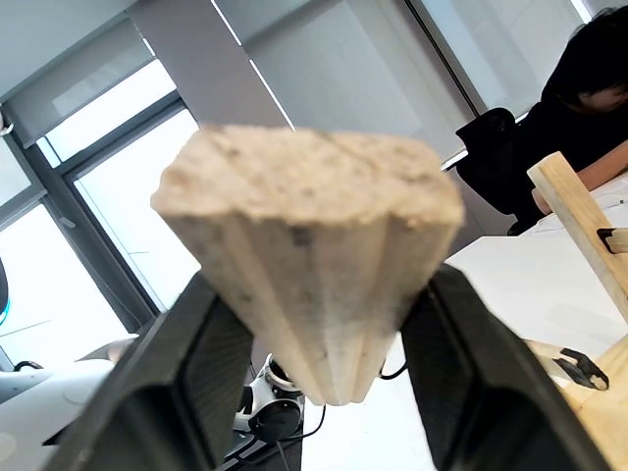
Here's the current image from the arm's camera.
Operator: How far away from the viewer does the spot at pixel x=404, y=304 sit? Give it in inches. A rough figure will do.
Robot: 3 inches.
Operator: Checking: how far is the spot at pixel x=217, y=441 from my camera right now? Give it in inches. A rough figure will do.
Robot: 3 inches.
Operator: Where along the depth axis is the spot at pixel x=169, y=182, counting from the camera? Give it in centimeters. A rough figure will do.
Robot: 6 centimeters.
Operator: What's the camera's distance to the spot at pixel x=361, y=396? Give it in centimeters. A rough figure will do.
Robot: 13 centimeters.
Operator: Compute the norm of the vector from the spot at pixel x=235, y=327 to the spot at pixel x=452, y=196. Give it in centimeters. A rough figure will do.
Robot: 6 centimeters.
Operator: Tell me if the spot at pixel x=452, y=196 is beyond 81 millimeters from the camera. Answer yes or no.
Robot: No.
